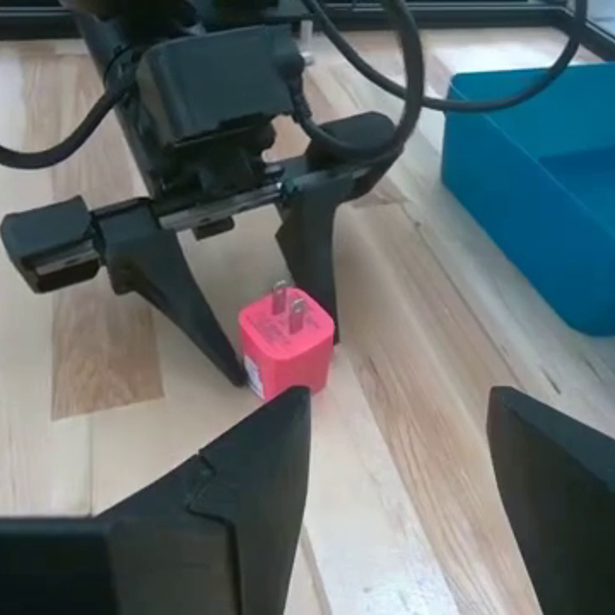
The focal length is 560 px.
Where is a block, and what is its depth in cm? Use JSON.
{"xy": [287, 344], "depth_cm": 22.7}
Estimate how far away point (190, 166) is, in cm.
24.0
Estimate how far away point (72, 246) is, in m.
0.220
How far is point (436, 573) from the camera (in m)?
0.208
